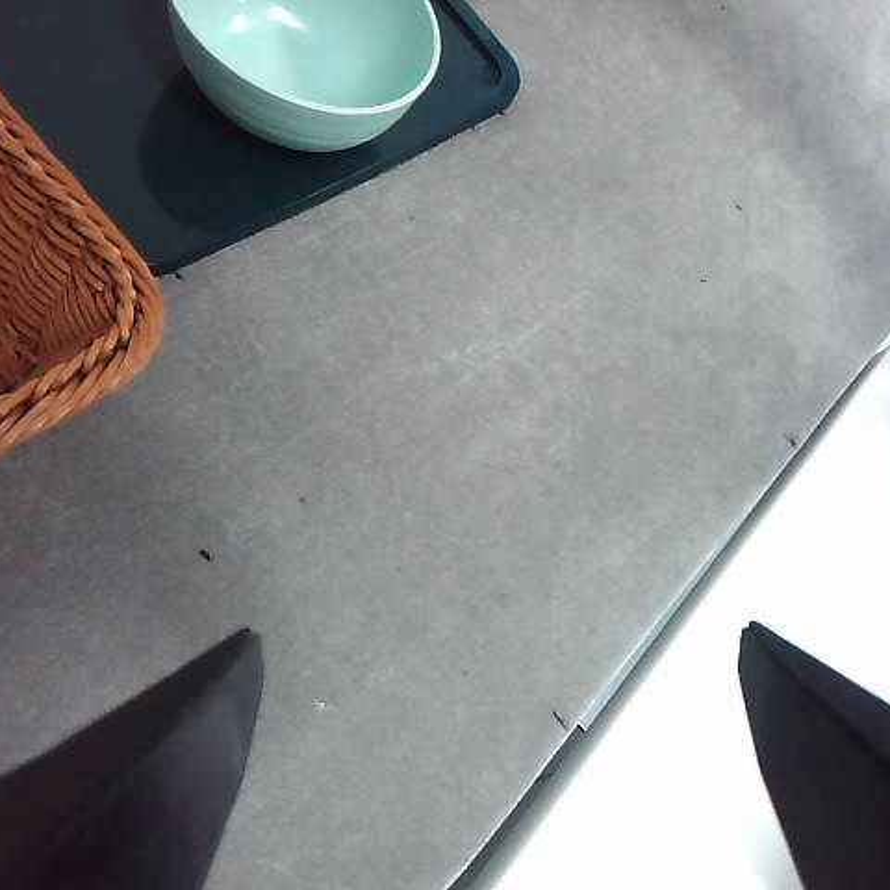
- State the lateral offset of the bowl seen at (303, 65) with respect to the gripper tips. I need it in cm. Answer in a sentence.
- The horizontal offset in the image from the tool tip to the bowl seen at (303, 65) is 10.2 cm left.
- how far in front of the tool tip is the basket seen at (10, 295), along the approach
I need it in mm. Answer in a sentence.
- For the fingertips to be even with the basket seen at (10, 295), the arm must advance 202 mm.
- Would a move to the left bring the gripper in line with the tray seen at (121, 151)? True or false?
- true
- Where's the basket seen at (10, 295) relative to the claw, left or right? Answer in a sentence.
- With the gripper as reference, the basket seen at (10, 295) sits to the left.
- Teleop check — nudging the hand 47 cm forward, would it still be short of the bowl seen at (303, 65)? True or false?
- false
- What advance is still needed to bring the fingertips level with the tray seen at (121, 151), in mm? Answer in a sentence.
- The forward offset of the tray seen at (121, 151) from the gripper's fingertips along the approach axis is 281 mm.
